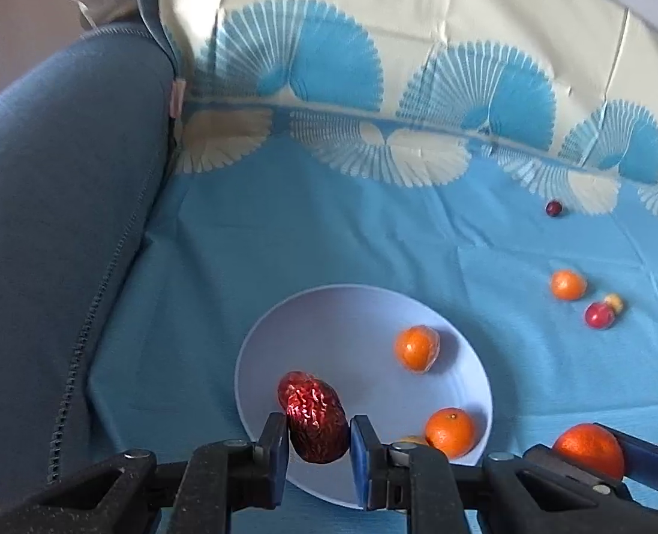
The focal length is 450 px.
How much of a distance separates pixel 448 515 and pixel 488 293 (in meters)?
0.41

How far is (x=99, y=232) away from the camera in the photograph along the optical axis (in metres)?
0.34

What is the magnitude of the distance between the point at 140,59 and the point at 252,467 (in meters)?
0.54

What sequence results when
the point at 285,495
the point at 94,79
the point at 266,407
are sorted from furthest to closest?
the point at 94,79
the point at 266,407
the point at 285,495

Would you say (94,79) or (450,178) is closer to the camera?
(94,79)

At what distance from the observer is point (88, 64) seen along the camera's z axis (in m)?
0.41

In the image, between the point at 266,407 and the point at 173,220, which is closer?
the point at 266,407

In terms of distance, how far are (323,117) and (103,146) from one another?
0.34 meters

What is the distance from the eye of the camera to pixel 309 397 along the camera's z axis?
0.14 meters

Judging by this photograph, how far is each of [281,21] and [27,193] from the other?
0.42m

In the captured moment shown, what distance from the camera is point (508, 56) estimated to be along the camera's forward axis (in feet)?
1.93

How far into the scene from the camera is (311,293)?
0.38 metres

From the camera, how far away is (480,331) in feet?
1.35

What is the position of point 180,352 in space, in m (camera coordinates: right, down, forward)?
(-0.120, 0.068, 0.343)

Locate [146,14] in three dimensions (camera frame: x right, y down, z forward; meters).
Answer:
(-0.246, -0.358, 0.510)

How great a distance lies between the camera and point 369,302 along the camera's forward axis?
1.273 ft

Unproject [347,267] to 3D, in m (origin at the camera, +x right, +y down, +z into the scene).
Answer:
(0.019, 0.000, 0.449)

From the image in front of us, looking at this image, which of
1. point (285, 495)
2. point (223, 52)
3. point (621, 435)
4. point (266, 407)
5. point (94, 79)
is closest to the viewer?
point (621, 435)

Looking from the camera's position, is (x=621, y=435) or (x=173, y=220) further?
(x=173, y=220)

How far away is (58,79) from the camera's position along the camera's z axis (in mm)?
371

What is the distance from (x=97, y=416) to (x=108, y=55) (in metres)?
0.41

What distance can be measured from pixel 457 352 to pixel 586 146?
547 mm

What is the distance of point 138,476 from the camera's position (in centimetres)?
7.9
